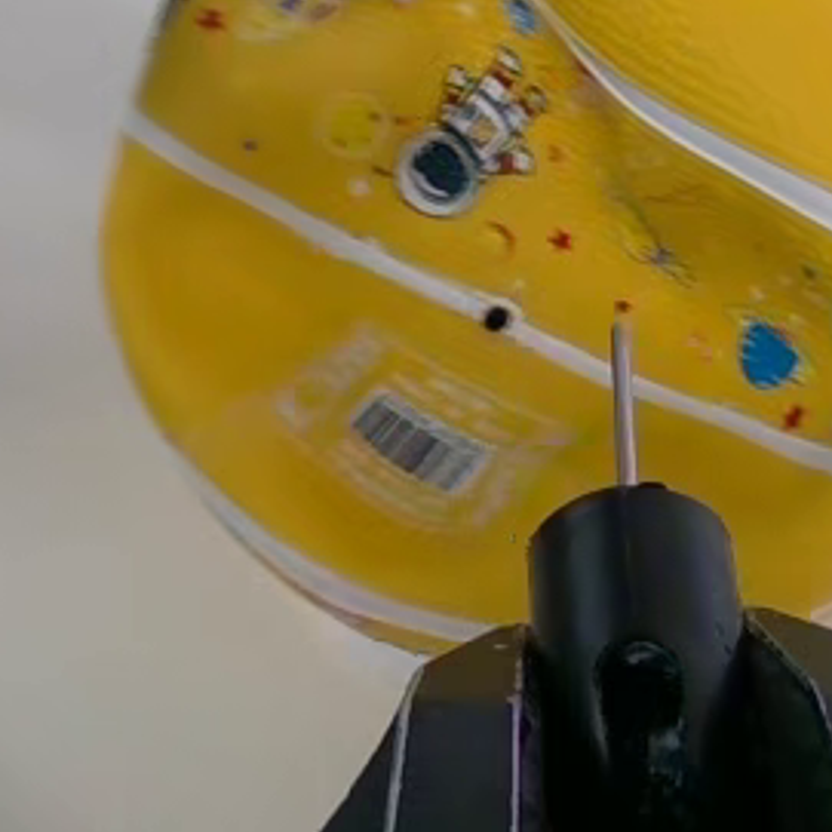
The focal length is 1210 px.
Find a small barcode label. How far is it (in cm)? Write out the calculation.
Position in the image: (397, 431)
Opposite edges: (361, 413), (471, 474)
Span in the image = sqrt((471 - 361)^2 + (474 - 413)^2) = 126 px
Physical span: about 2.4 cm
Depth = focal length * physical span / span in the image = 1210 * 2.4 / 126 = 23.0 cm
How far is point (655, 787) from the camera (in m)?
0.085
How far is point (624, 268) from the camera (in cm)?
22.1
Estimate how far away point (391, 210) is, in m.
0.228
